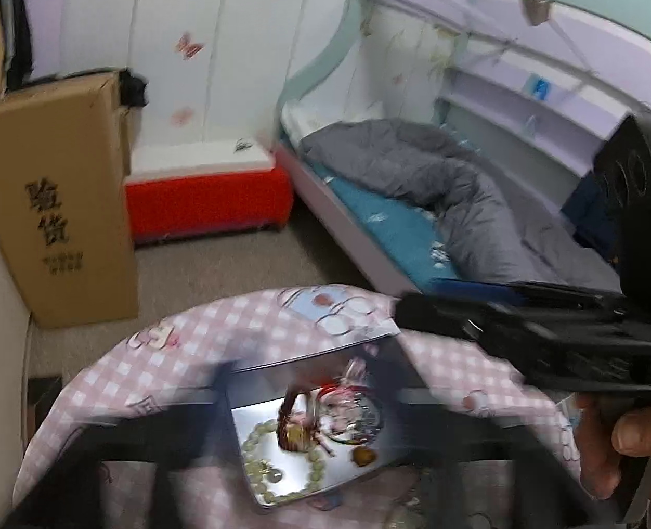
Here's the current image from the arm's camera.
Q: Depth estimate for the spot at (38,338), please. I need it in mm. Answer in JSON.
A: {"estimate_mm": 817}
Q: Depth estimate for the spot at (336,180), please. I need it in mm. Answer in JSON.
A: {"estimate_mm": 1278}
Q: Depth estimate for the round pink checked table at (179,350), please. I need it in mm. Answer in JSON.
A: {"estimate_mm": 266}
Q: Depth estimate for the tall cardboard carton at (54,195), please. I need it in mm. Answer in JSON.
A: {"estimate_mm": 635}
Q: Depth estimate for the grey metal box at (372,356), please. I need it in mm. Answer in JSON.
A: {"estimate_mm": 265}
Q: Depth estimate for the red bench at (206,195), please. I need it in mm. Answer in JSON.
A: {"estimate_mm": 1267}
